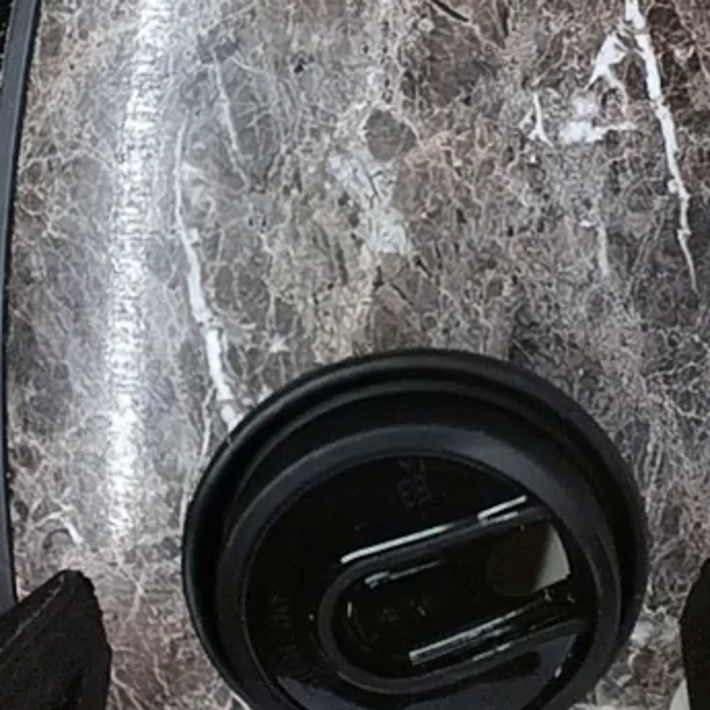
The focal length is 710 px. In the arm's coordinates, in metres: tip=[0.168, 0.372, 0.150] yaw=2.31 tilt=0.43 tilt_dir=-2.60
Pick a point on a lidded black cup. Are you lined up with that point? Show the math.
Lidded black cup: pixel (418, 575)
Spot straight below the gripper: (390, 578)
Offset right in the picture ≈ 0.005 m
Offset up in the picture ≈ 0.000 m
Picture right, in the arm's axes = (cos(yaw), sin(yaw)) = (cos(2.31), sin(2.31)) = (-0.674, 0.739)
Picture up, in the arm's axes = (-sin(yaw), cos(yaw)) = (-0.739, -0.674)
Move = offset right · picture right + offset up · picture up = 0.005 · (-0.674, 0.739) + 0.000 · (-0.739, -0.674) = (-0.003, 0.004) m
New position = tip + move = (0.168, 0.372) + (-0.003, 0.004) = (0.165, 0.376) m
Distance to move = √((-0.003)² + 0.004²) = 0.005 m
Lined up (within 0.02 m)? 0.005 < 0.02, so yes
